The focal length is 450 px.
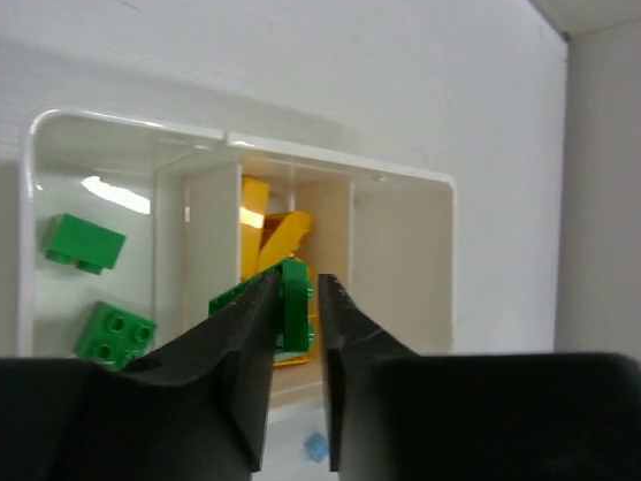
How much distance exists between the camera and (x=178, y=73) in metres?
0.291

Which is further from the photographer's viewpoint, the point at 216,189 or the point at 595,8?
the point at 595,8

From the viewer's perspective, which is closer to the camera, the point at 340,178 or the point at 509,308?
the point at 340,178

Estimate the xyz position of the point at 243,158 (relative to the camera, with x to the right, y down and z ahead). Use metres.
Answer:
(-0.041, -0.044, 0.240)

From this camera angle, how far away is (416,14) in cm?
46.2

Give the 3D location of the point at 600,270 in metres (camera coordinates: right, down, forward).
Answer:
(0.447, 0.049, 0.713)

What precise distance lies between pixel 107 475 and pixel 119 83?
278mm

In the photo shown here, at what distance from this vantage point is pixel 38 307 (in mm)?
237

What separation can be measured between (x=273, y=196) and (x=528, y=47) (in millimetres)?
521

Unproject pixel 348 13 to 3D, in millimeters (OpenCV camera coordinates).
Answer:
(24, -202, 395)

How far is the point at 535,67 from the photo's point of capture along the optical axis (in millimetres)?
660

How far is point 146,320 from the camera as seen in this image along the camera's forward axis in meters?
0.252

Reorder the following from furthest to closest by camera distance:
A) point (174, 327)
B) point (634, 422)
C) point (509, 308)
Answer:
1. point (509, 308)
2. point (174, 327)
3. point (634, 422)

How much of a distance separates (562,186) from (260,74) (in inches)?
23.81

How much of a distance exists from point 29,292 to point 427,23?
457 millimetres

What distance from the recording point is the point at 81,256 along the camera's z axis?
22.4 cm

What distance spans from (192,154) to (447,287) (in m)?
0.212

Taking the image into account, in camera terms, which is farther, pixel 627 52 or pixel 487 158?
pixel 627 52

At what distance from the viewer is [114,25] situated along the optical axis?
0.866ft

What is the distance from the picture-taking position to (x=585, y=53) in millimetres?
766

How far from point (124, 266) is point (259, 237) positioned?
0.082 m

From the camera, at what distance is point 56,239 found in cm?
21.6

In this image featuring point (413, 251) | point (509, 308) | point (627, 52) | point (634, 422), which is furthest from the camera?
point (627, 52)
